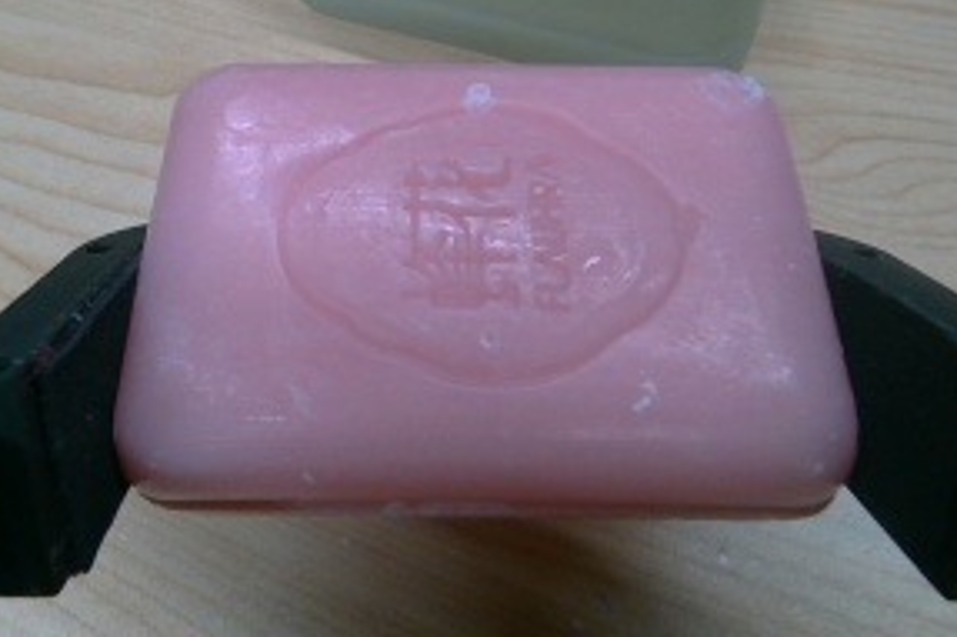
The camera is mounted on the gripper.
The span of the pink rectangular soap bar seen at (488, 288) from edge to edge is 0.050 m.
Seen from the camera, the pink rectangular soap bar seen at (488, 288) lies at a depth of 0.075 m.
Taking its longest dimension, the pink rectangular soap bar seen at (488, 288) measures about 0.072 m.
